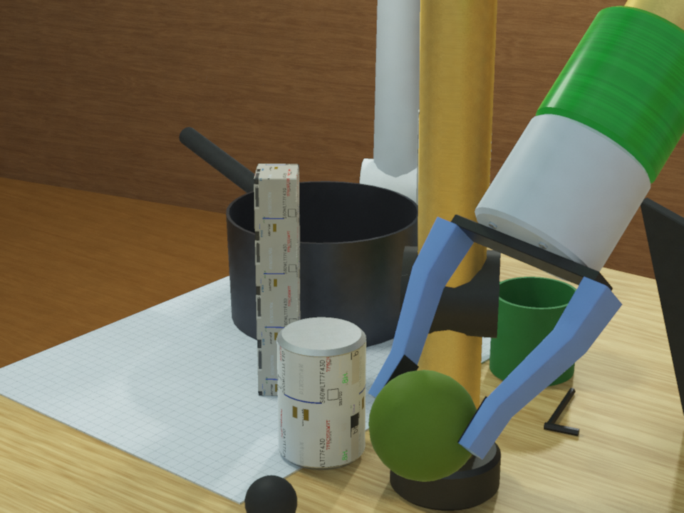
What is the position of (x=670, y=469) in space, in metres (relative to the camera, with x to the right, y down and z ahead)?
(0.275, 0.178, 1.165)

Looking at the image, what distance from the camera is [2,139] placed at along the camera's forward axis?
442.4cm

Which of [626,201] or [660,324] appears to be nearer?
[626,201]

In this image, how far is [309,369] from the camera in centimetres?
112.1

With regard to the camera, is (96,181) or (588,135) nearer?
(588,135)

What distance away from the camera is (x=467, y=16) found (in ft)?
3.046

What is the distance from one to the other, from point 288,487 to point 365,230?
50.9cm

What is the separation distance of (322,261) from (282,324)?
106 mm

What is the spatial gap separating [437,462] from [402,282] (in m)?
0.370

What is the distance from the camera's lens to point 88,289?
3.580 meters

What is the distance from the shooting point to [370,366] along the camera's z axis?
134.6 cm

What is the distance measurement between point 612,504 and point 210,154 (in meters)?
0.662

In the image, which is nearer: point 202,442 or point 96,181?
point 202,442

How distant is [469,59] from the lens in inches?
37.23

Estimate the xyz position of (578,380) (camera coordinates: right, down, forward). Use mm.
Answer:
(225, 118, 1324)

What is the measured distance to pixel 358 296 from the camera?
1.363 metres

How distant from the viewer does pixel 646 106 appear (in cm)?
70.6
